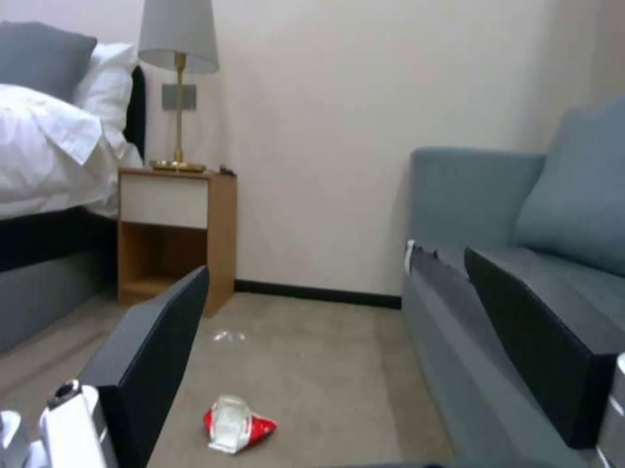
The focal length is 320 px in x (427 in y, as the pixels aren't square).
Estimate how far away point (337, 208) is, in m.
1.512
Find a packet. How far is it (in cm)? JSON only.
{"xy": [237, 424], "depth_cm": 68.9}
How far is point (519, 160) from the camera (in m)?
1.252
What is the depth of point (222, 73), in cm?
152.2
